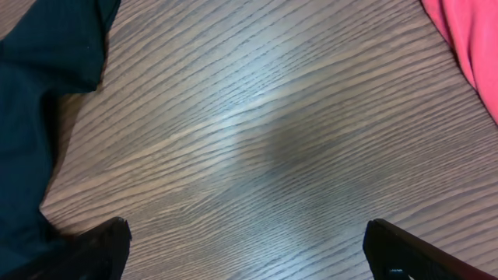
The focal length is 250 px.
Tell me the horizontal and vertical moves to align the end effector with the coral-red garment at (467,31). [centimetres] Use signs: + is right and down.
+18.6, -6.6

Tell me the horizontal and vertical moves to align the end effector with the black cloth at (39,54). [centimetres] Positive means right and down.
-21.8, -4.4

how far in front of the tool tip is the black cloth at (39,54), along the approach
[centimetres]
20.1

